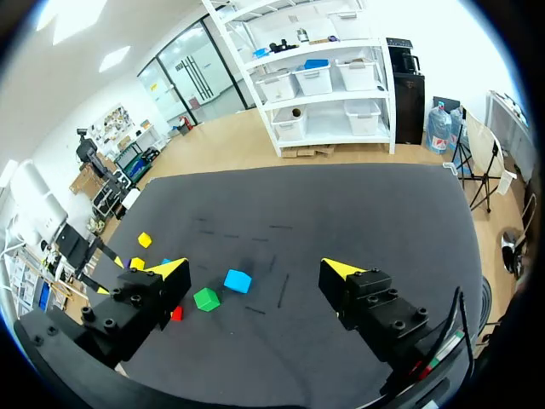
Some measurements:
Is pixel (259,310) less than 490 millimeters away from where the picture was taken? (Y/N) Y
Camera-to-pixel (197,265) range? ~348 millimeters
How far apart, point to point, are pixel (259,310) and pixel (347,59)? ~1836 millimeters
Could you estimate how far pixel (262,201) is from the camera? ~404 millimeters
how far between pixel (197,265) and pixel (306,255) ~225 millimeters
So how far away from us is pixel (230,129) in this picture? ~2912 millimeters
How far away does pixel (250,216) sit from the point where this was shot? ~388 millimeters
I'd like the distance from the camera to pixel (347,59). ~1105 millimeters
